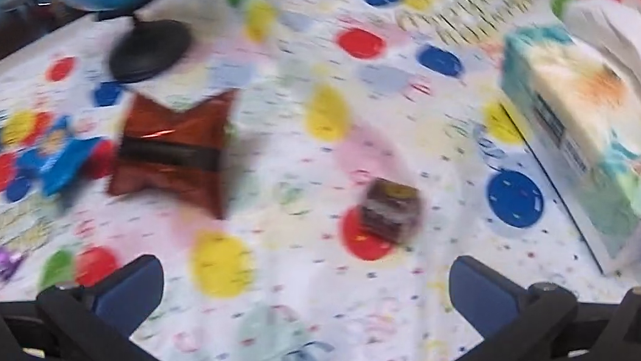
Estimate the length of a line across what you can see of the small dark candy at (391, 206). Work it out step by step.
Real span ≈ 3.4 cm
Edge pixels: (381, 238), (399, 184)
Apparent span = √((399 − 381)² + (238 − 184)²) = 57 px
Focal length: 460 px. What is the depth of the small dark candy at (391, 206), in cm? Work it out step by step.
Depth = focal length × real span / apparent span = 460 × 3.4 / 57 = 27.4 cm
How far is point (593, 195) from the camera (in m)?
0.222
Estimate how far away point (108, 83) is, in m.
0.431
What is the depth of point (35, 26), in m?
2.333
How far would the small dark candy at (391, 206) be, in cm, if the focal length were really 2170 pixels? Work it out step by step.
Depth = focal length × real span / apparent span = 2170 × 3.4 / 57 = 129.4 cm
